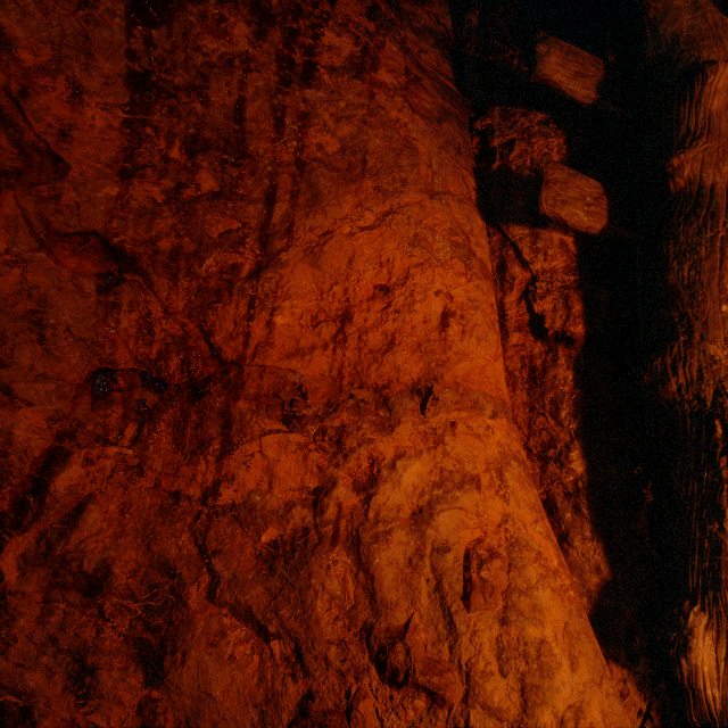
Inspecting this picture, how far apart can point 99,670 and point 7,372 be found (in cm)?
103

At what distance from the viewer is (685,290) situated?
126 centimetres

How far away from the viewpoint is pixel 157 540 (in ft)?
4.13

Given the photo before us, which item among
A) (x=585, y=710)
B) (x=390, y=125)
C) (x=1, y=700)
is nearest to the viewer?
(x=585, y=710)

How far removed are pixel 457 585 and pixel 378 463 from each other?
449mm

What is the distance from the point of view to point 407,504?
1266 millimetres

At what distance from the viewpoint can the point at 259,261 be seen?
1438 millimetres

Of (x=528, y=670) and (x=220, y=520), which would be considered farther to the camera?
(x=220, y=520)

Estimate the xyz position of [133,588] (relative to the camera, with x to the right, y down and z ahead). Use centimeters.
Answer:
(-78, 76, 123)

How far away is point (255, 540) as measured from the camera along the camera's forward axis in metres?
1.24

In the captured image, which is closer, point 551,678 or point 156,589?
point 551,678

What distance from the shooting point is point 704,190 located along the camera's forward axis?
1287 mm

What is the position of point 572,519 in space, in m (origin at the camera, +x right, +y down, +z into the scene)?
(0.79, 0.59, 1.38)

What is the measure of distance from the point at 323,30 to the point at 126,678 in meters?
2.60

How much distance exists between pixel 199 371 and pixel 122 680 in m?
1.01

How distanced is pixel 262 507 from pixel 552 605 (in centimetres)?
99

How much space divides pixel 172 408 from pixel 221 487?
1.12ft

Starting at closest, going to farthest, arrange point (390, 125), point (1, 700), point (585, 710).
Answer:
point (585, 710) → point (1, 700) → point (390, 125)

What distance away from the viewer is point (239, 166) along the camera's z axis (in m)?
1.48

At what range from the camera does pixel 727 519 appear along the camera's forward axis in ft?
3.48

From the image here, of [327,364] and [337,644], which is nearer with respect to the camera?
[337,644]

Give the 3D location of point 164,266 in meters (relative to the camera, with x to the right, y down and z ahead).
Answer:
(-0.75, -0.36, 1.36)

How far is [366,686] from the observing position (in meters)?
1.05
